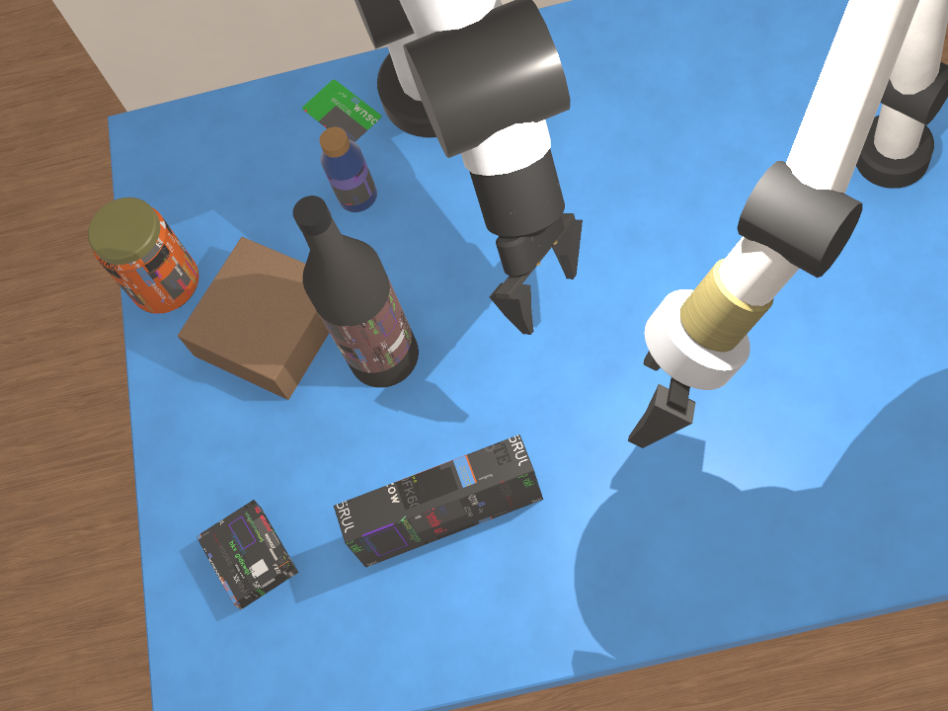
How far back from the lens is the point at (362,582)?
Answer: 4.1 ft
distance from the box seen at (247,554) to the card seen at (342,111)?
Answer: 1.8 ft
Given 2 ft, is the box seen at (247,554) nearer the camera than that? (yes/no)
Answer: no
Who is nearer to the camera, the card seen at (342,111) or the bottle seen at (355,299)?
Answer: the bottle
